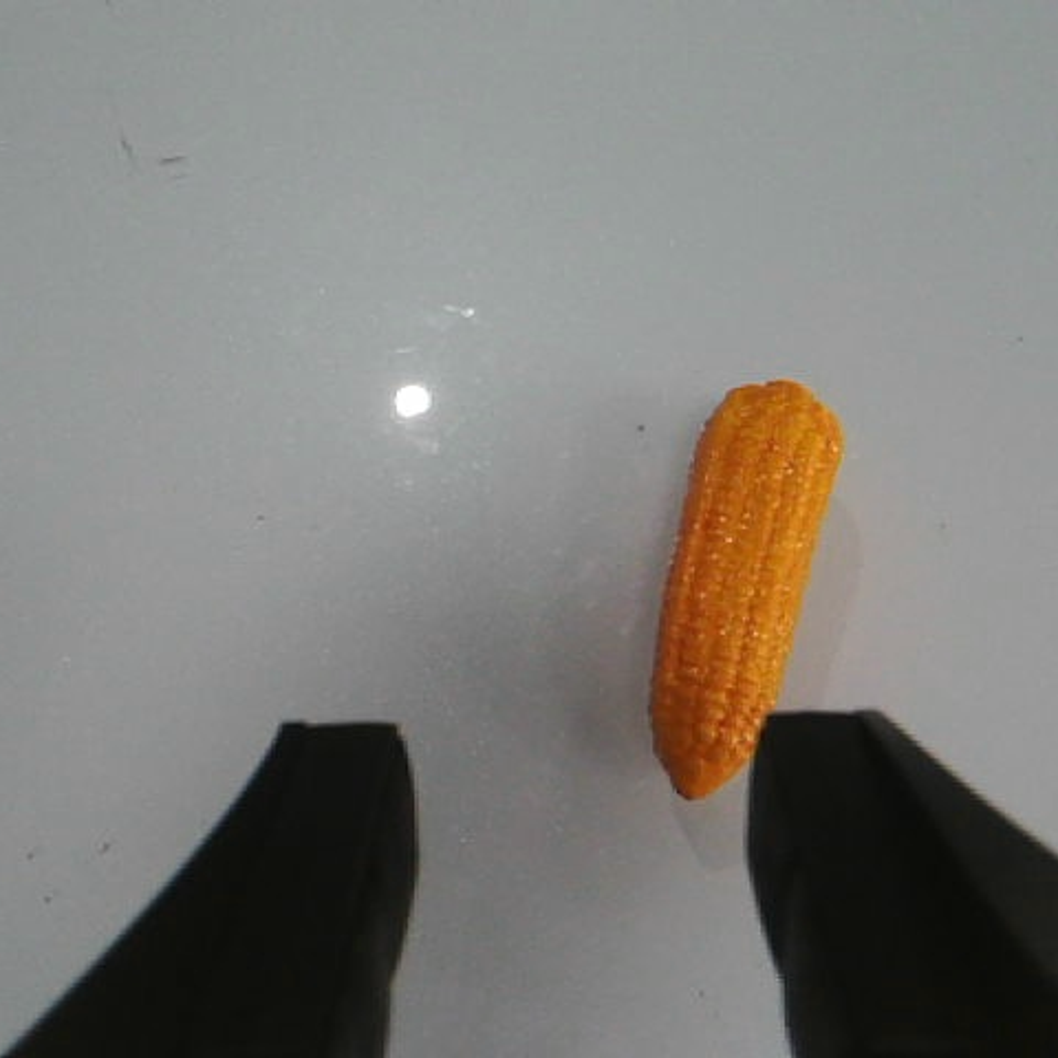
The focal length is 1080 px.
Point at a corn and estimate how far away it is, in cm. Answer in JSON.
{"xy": [746, 578], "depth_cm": 32.7}
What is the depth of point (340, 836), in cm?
8.9
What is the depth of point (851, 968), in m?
0.080
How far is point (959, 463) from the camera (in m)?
0.382
